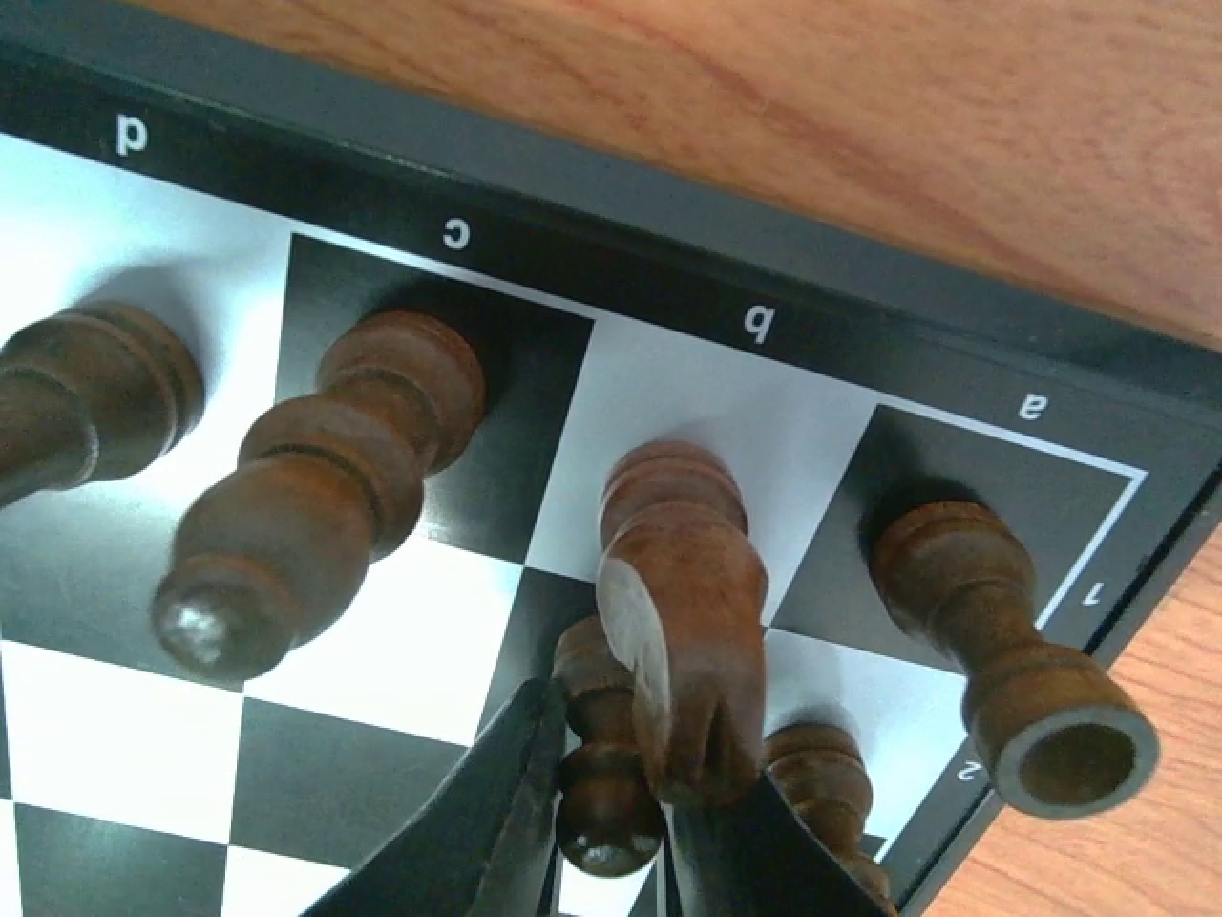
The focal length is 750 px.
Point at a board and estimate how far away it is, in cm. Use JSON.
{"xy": [449, 239], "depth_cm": 7.4}
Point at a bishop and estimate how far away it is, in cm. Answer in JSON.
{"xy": [316, 497], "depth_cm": 4.8}
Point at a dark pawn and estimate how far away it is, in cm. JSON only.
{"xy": [611, 774], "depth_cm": 7.8}
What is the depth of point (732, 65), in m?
0.082
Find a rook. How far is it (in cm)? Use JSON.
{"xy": [984, 640], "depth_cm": 7.1}
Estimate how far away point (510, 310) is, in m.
0.077
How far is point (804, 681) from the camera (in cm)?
9.8
